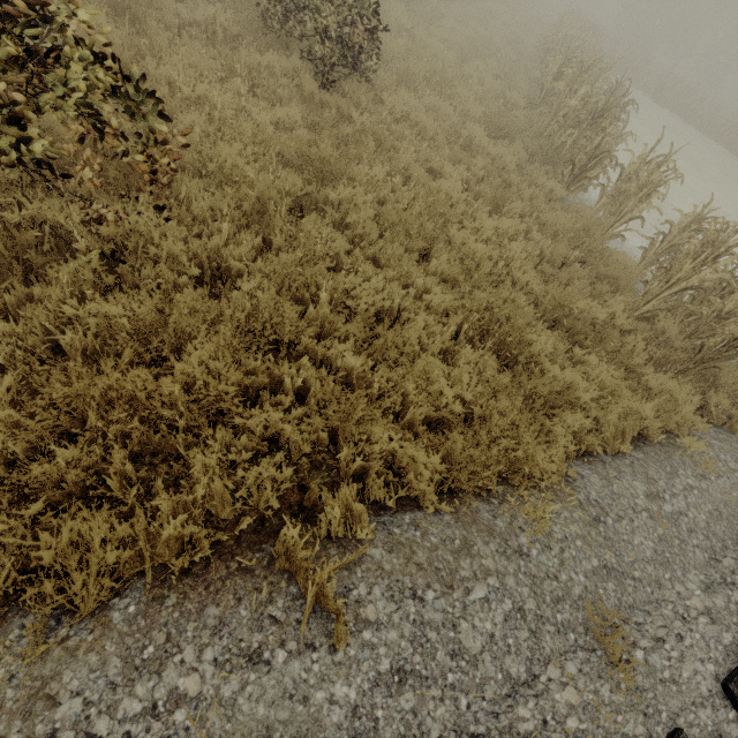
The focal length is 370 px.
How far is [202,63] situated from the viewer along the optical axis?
5203mm

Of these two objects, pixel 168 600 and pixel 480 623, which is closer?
pixel 168 600

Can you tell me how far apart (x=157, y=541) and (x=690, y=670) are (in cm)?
384

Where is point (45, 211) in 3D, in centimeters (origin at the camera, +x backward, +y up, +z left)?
(-302, 129, 265)

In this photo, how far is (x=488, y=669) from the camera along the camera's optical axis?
7.67ft

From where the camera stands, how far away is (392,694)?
6.86 ft

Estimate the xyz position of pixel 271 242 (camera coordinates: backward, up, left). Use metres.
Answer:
(-4.46, 1.53, 1.18)

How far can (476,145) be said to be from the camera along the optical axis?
7.86m

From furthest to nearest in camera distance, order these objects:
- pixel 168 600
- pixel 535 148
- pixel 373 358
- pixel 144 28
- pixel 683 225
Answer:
pixel 535 148, pixel 683 225, pixel 144 28, pixel 373 358, pixel 168 600

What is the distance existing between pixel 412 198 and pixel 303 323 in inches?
135

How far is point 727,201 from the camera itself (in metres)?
18.9

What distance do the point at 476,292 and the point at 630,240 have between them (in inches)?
308

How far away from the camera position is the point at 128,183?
3730 mm

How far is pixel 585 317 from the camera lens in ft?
17.8

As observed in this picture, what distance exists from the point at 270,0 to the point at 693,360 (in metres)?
9.15

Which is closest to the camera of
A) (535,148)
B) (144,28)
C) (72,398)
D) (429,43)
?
(72,398)

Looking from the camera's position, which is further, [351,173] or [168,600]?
[351,173]

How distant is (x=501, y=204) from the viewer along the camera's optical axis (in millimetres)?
6742

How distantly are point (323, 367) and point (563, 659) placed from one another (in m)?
2.85

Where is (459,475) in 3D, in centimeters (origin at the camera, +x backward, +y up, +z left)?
(-319, -92, -78)

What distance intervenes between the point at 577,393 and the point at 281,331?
3.34m

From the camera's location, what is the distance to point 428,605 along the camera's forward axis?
7.95 feet
